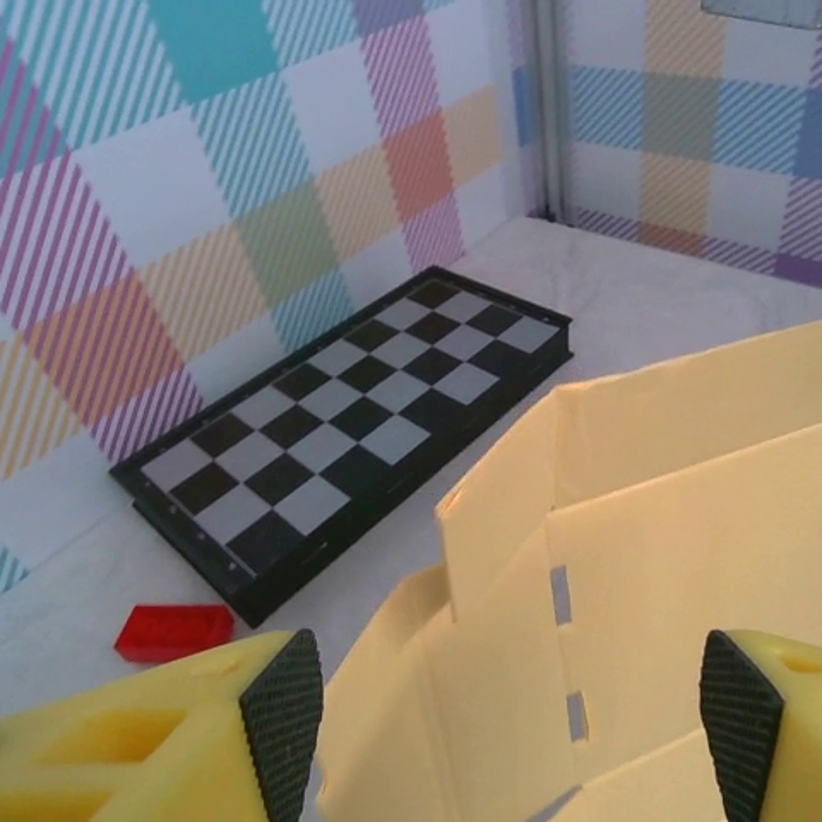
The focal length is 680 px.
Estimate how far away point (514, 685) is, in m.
0.18
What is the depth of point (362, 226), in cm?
65.2
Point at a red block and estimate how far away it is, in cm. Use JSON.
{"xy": [161, 632], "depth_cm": 42.3}
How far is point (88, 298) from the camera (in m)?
0.47
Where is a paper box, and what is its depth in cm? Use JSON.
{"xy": [800, 483], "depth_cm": 19.9}
